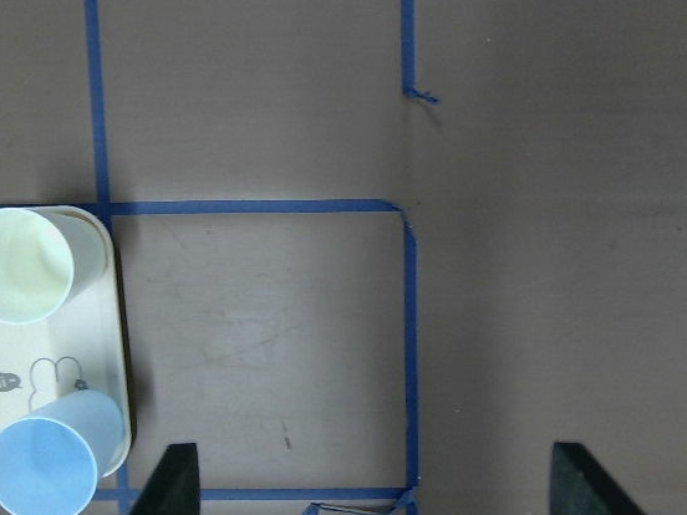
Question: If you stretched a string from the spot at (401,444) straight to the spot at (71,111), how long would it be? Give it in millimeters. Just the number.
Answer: 375

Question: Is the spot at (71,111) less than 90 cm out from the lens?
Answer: Yes

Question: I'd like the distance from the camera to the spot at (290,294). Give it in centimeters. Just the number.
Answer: 46.3

